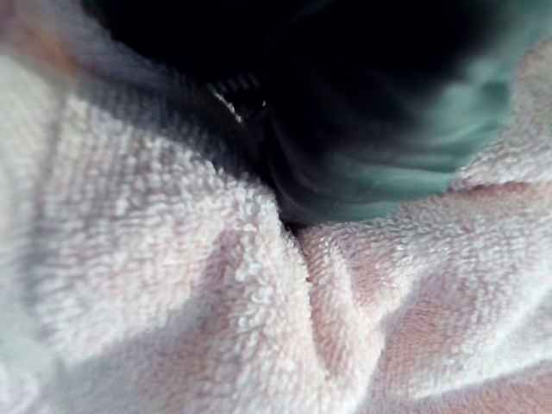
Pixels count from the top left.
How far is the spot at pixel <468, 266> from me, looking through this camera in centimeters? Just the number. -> 7.0
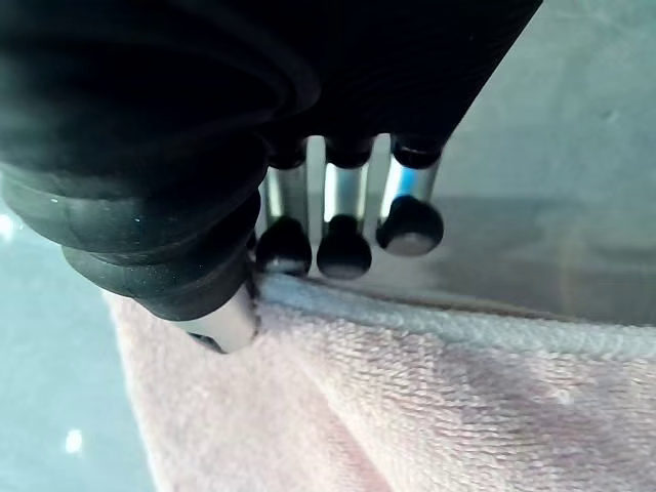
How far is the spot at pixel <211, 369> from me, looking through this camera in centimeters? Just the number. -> 11.6
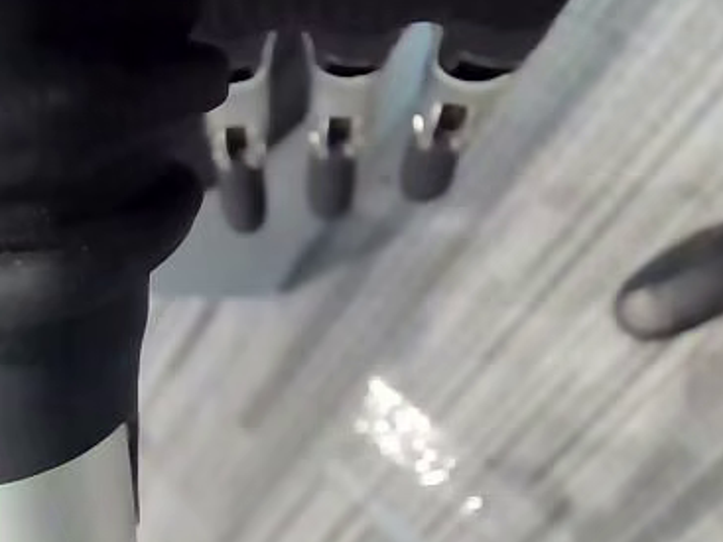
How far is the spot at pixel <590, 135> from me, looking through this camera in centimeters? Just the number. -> 54.9
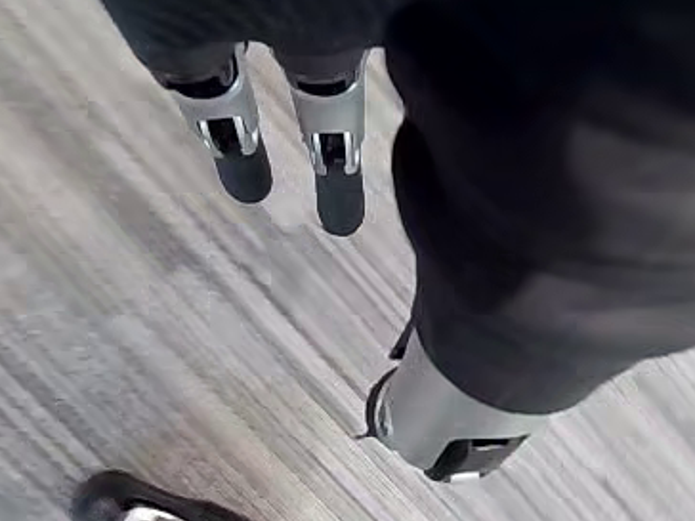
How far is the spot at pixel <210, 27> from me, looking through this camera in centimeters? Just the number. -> 9.0
